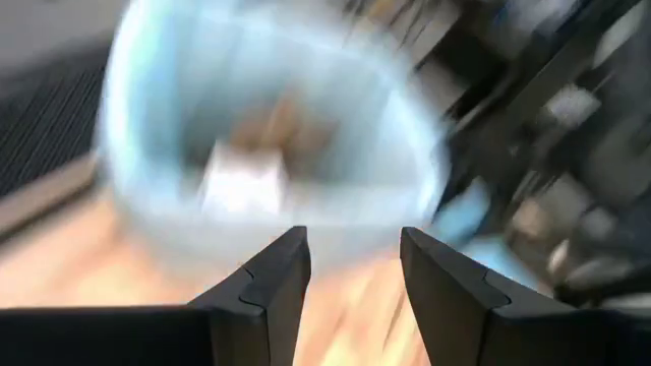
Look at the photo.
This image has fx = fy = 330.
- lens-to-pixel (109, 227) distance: 40.4 centimetres.
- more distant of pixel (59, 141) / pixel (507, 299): Pixel (59, 141).
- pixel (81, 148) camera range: 67.5 centimetres.
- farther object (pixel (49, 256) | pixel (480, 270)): Pixel (49, 256).
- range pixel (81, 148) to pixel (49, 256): 39.8 centimetres.
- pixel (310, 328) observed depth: 44.7 centimetres.
